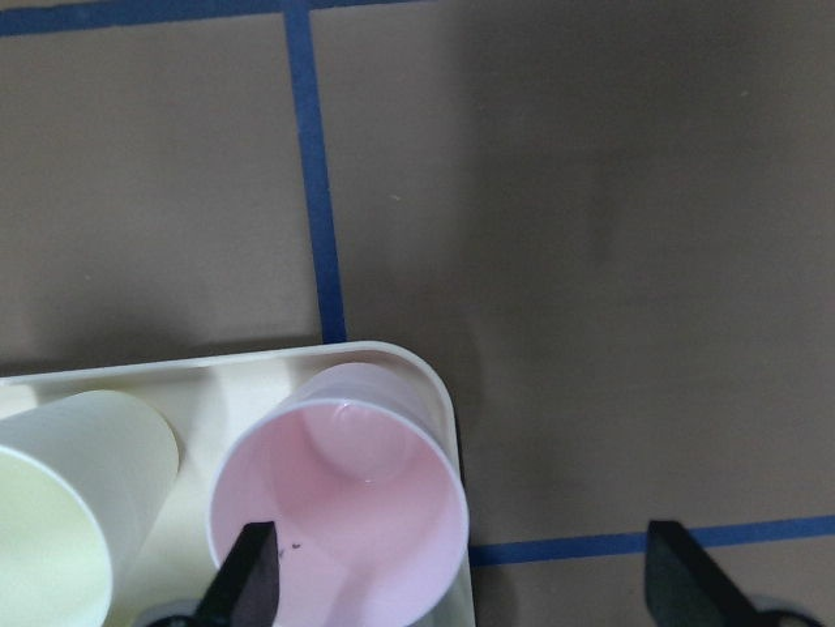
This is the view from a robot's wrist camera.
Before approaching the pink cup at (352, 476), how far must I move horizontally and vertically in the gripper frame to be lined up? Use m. It's 0.043 m to the left and 0.024 m down.
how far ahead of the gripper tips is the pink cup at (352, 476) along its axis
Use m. 0.100 m from the fingertips.
